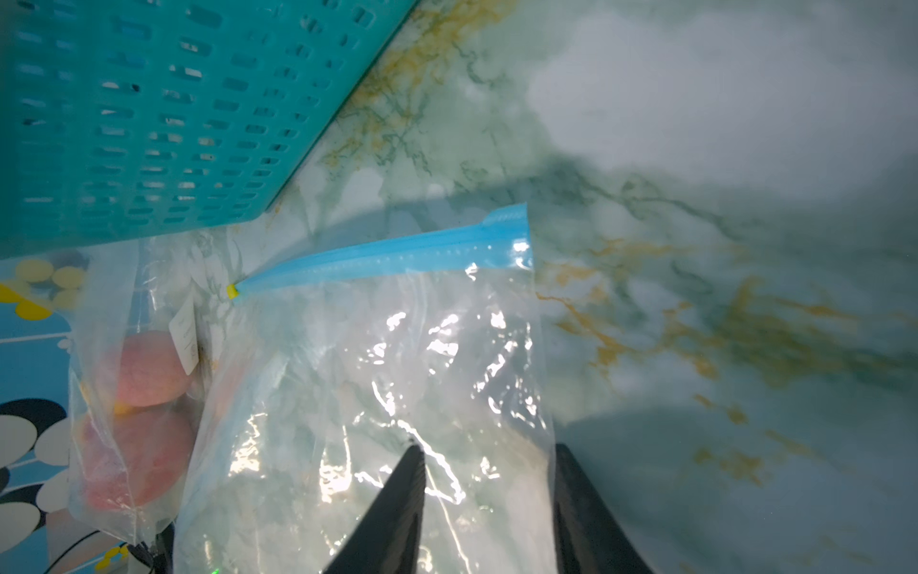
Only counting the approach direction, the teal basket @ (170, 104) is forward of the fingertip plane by 2 inches.
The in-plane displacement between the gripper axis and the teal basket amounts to 4 inches to the left and 4 inches up.
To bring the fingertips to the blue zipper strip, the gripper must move 0 inches to the right, 2 inches up and 1 inch forward.
